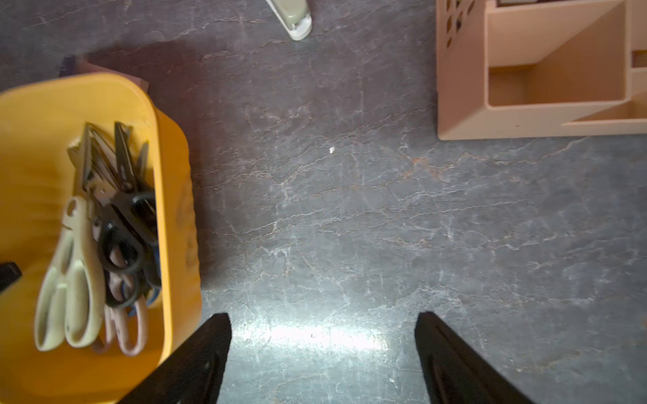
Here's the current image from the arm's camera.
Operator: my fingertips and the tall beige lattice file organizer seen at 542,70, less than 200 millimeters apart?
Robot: no
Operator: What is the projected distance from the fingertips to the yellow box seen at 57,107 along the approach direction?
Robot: 6.1 inches
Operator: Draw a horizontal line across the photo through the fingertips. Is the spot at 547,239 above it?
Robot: yes
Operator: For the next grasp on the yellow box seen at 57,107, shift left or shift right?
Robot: left
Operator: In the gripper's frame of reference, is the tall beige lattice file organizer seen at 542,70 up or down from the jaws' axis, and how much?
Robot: up 3.7 inches
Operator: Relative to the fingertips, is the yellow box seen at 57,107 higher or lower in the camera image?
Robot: higher
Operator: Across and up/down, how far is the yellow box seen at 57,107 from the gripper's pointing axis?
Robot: left 9.5 inches and up 2.6 inches
